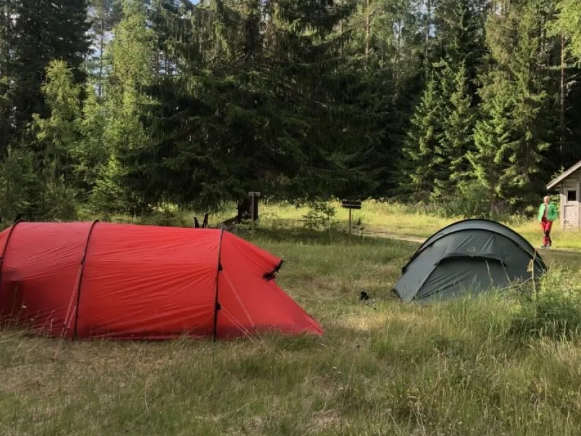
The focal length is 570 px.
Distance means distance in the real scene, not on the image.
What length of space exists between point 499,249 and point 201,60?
36.3 ft

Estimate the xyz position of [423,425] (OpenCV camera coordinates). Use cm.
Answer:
(101, 160, 464)

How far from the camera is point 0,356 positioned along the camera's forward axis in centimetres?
582

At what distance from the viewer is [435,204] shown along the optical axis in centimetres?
3542

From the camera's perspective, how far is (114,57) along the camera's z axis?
103 ft

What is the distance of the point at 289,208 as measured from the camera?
3052cm

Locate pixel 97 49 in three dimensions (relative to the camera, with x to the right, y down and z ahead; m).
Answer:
(-14.62, -12.81, 41.77)

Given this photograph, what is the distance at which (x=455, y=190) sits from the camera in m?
35.6

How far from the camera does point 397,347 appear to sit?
6.58 meters

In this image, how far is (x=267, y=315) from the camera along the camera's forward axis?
7.12 m

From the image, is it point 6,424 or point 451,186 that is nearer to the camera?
point 6,424

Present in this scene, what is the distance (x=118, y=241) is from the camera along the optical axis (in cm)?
712

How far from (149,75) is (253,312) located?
22.8m

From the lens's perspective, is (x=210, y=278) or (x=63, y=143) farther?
(x=63, y=143)

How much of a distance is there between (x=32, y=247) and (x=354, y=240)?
40.9ft

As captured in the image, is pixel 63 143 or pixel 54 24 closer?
pixel 63 143

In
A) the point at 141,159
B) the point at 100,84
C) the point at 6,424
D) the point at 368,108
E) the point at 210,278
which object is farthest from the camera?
the point at 100,84

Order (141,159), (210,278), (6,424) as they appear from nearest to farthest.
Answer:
(6,424) < (210,278) < (141,159)

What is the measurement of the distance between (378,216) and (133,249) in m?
26.3

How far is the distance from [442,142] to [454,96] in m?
2.89

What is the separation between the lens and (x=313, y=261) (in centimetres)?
1278

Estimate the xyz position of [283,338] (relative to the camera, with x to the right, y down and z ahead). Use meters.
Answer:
(-0.09, 1.39, 6.80)

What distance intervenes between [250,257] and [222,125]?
34.1 feet
